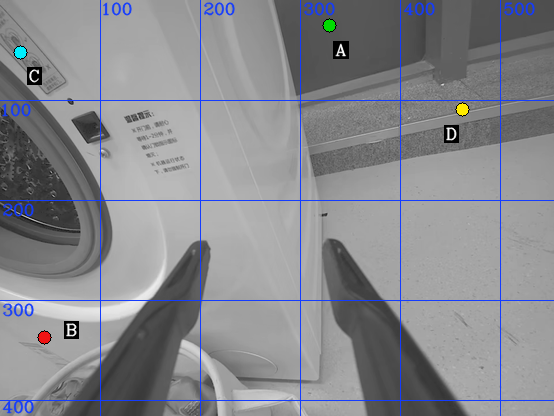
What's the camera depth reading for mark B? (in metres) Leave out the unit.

0.505

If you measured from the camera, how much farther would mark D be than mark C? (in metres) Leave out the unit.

0.662

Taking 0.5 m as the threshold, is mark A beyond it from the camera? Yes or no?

yes

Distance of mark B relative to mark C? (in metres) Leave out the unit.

0.542

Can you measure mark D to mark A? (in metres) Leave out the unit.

0.562

